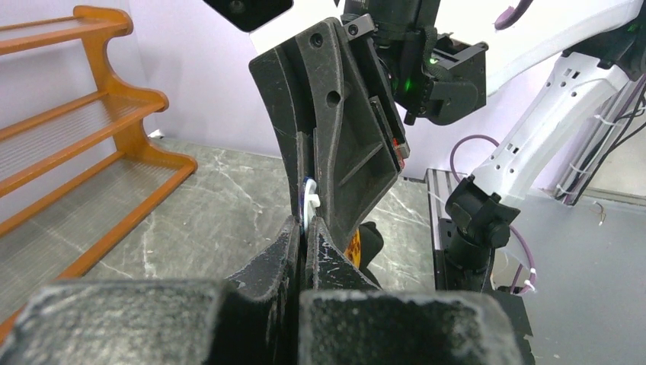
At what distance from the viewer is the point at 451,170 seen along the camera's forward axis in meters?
0.783

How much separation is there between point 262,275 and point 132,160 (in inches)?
30.02

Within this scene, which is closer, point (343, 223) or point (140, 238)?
point (343, 223)

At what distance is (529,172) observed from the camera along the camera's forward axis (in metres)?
0.419

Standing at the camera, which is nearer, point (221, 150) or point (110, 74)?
point (110, 74)

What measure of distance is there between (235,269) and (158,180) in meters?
0.300

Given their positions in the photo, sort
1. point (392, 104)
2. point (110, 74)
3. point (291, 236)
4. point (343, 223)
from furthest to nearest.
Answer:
point (110, 74), point (392, 104), point (343, 223), point (291, 236)

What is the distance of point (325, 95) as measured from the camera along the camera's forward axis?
175 mm

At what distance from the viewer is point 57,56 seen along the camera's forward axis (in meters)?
0.567

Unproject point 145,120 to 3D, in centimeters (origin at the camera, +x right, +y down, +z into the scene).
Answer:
(-45.4, -16.5, 83.8)

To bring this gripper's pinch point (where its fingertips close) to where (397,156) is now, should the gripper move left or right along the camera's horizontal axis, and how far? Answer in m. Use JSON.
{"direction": "right", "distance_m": 0.053}

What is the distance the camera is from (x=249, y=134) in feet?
2.726

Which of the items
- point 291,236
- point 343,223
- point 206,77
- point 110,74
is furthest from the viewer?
point 206,77

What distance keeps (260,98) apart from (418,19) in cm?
56.7

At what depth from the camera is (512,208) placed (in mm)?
442

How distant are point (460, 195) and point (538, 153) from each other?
4.41 inches

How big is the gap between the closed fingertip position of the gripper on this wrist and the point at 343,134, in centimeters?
6.2

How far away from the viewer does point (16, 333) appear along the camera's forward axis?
0.031 m

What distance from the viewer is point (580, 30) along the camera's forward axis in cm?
31.8

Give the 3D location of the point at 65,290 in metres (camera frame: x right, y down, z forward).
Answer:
(-0.027, 0.011, 0.034)

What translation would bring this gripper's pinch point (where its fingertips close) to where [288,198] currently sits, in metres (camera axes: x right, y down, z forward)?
(-0.062, 0.010, 0.512)

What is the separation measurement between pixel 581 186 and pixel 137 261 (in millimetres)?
853

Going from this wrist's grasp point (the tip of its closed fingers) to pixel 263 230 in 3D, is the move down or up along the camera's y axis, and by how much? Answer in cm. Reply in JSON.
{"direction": "down", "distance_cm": 6.3}

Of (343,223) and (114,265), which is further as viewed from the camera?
(114,265)

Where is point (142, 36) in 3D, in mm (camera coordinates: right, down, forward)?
(-411, -340, 747)

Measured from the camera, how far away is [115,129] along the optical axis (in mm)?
527

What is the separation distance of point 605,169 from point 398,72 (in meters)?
0.751
